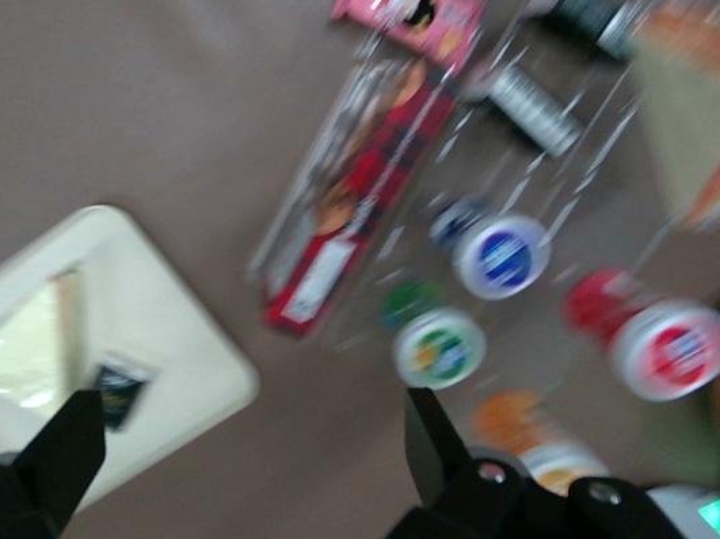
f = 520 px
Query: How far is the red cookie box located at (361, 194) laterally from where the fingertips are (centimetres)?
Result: It comes to 6.1 cm right.
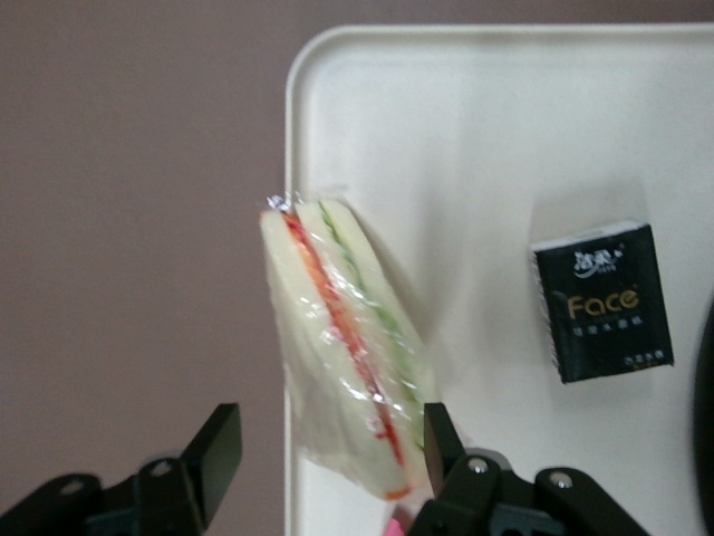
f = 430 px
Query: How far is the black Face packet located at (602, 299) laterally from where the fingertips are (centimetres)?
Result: It comes to 12.3 cm right.
